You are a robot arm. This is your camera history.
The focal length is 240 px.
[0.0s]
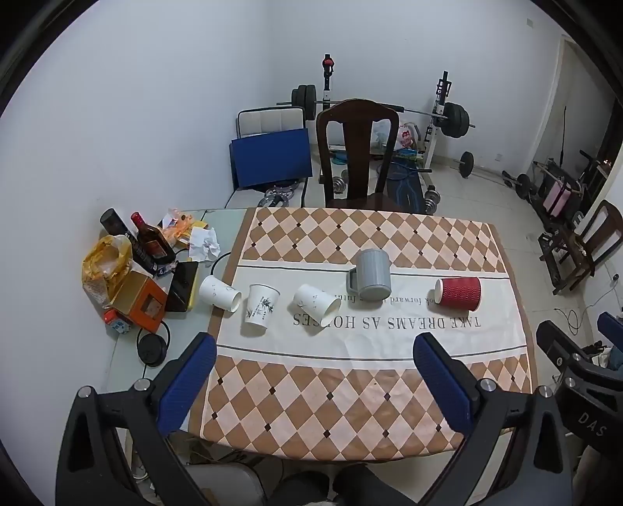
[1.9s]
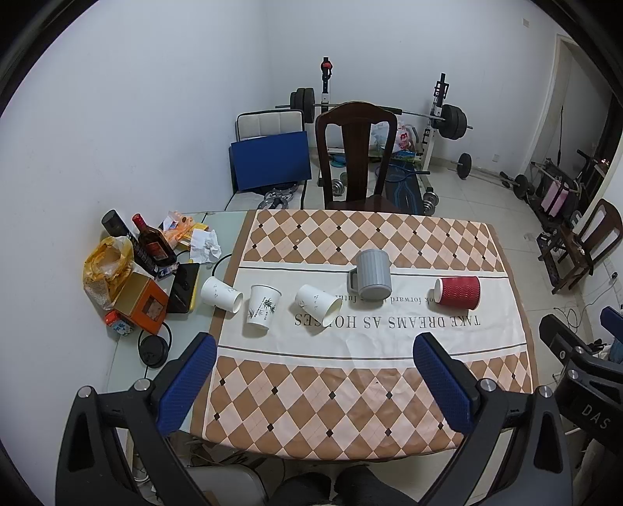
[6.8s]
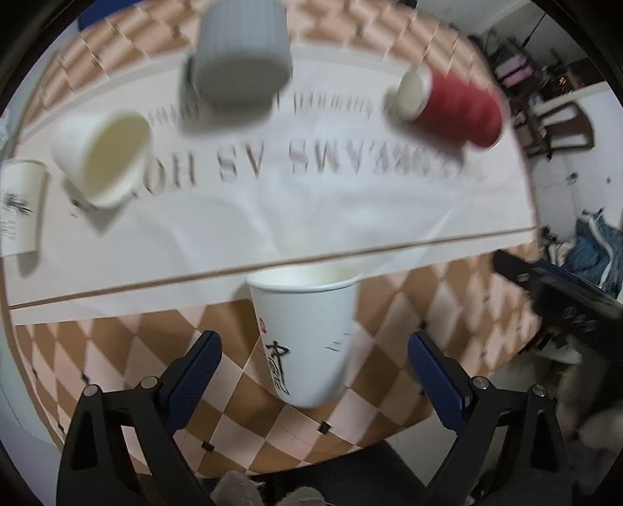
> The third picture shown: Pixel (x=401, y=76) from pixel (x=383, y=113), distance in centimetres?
approximately 8.6 centimeters
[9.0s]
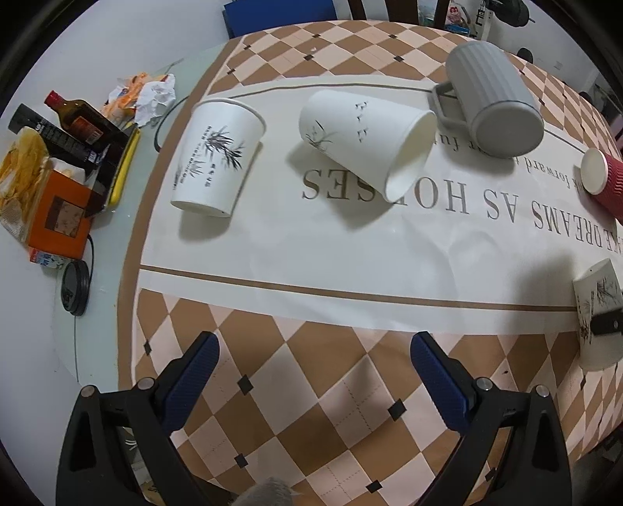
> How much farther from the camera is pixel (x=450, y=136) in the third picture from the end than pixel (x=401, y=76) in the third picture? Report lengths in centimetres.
137.6 centimeters
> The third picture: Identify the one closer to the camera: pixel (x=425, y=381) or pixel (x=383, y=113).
pixel (x=425, y=381)
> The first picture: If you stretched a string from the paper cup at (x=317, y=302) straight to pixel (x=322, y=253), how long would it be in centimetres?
approximately 18.9 centimeters
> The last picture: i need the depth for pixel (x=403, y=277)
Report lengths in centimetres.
approximately 16.4 centimeters
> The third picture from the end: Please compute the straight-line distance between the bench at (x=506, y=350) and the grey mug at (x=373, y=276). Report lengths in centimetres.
approximately 43.7 centimeters
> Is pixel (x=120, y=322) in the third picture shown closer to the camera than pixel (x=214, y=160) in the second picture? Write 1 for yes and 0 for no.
1
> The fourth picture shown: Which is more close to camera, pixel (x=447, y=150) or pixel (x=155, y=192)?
pixel (x=447, y=150)
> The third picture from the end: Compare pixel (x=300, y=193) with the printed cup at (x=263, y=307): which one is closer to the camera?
the printed cup at (x=263, y=307)
